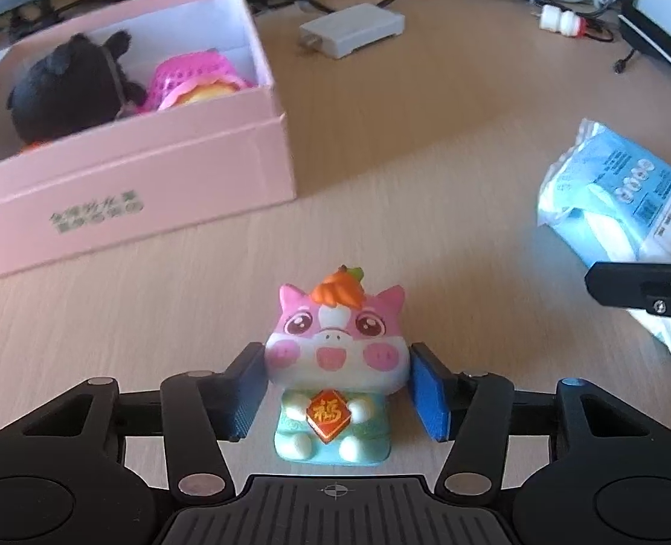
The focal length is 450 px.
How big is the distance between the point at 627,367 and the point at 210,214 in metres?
0.214

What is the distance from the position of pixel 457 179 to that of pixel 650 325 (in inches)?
5.07

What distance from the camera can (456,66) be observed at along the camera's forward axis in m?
0.315

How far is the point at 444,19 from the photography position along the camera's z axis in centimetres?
37.0

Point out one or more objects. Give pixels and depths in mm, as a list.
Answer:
- black plush [67, 87]: 223 mm
- pink pig toy [336, 347]: 139 mm
- open pink box [121, 196]: 198 mm
- grey adapter [350, 26]: 326 mm

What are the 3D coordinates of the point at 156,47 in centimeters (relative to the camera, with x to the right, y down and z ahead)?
(-14.4, -17.8, 31.1)

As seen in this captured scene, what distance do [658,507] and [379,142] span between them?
242 mm

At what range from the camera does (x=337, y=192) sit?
0.780 ft

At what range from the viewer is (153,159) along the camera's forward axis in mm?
188

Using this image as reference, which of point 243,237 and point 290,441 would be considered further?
point 243,237

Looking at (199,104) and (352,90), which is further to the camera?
(352,90)

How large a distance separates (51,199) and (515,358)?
8.78 inches

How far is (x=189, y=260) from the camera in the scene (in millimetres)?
214

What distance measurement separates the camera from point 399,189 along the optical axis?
236 mm

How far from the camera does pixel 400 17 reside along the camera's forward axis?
1.103 feet

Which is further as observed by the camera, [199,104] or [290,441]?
[199,104]

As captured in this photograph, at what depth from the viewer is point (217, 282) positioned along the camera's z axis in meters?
0.206

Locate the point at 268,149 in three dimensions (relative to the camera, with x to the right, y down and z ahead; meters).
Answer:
(-0.031, -0.057, 0.203)
